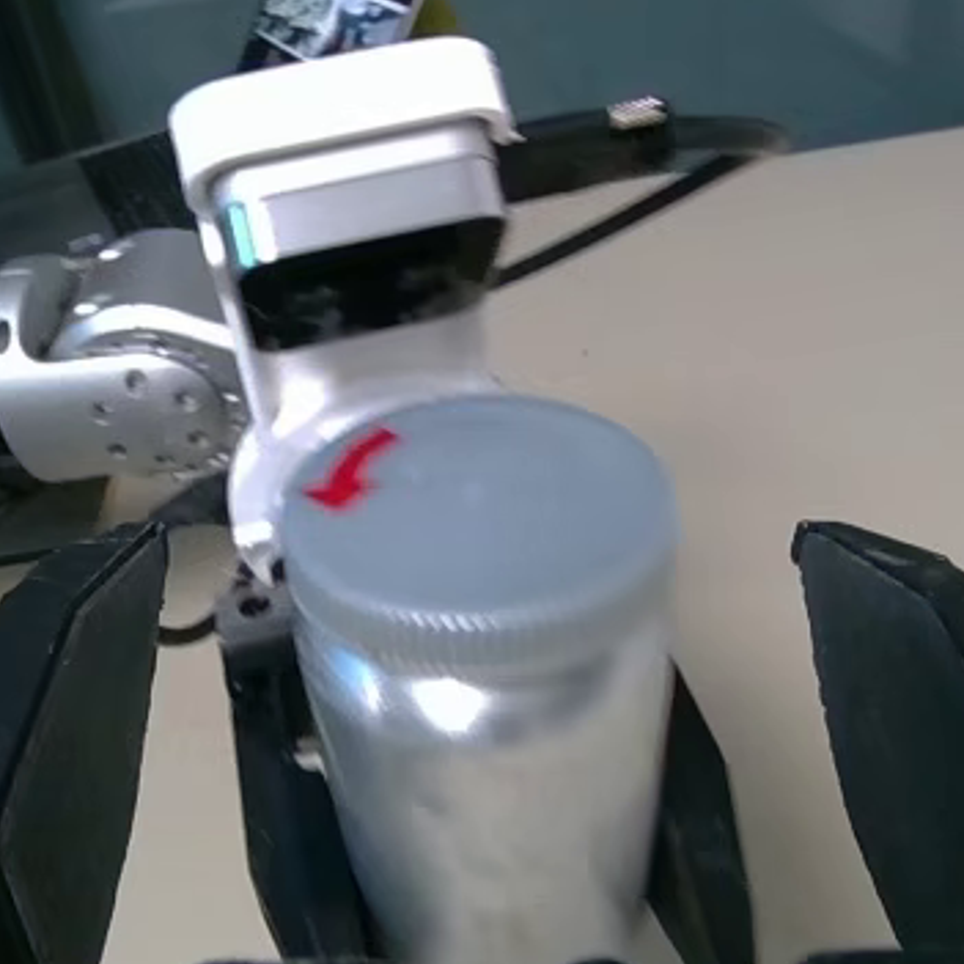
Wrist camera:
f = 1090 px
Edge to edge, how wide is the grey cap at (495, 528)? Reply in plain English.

That'd be about 4.7 cm.

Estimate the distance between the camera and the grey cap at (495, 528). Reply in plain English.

Approximately 13.0 cm.

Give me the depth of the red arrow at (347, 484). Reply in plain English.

Roughly 14.0 cm.

